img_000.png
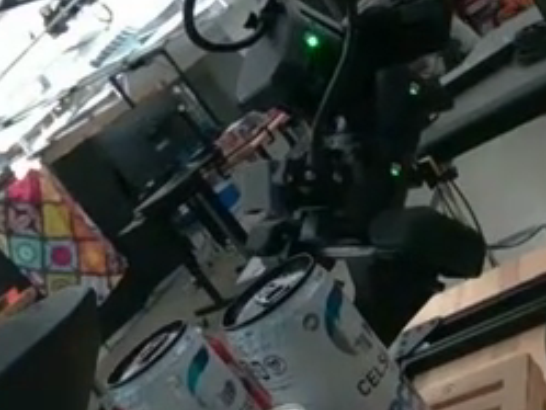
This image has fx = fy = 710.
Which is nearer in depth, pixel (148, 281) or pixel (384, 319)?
Pixel (384, 319)
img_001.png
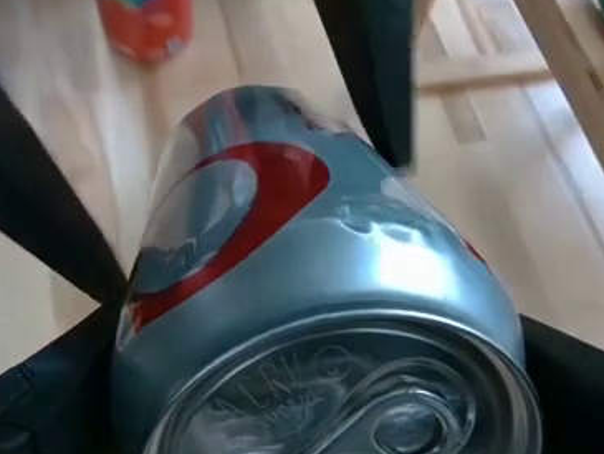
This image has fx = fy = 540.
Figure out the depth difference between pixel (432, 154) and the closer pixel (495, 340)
Approximately 0.31 meters
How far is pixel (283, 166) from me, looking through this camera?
Approximately 0.09 meters
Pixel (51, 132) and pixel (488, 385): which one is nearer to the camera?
Pixel (488, 385)
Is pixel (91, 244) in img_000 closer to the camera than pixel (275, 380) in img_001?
No
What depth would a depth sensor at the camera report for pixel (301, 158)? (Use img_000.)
Approximately 0.44 meters
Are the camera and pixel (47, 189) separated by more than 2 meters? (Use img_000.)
Yes
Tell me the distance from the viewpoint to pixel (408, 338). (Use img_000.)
Approximately 0.91 meters
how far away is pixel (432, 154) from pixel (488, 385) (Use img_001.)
Approximately 0.33 meters
